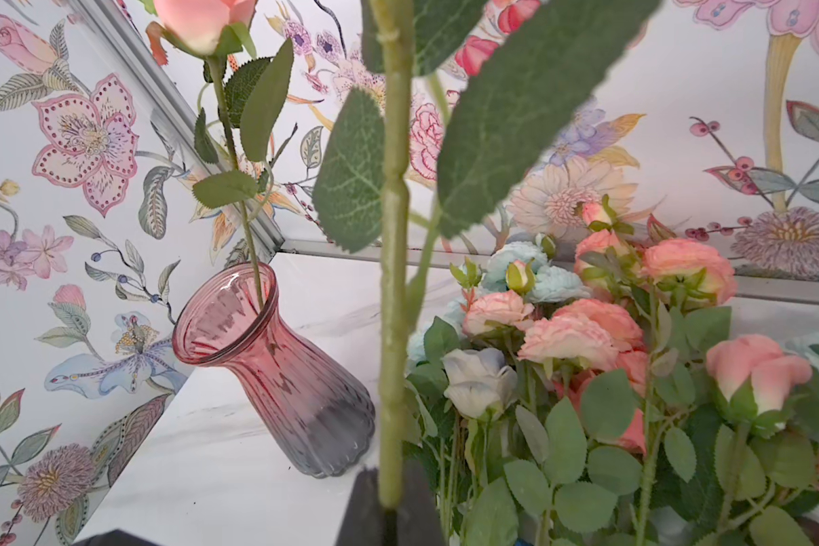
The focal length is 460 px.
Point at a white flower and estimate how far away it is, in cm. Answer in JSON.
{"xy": [484, 380], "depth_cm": 36.9}
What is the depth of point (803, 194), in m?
0.374
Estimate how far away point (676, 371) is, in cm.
34.3
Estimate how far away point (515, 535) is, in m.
0.334
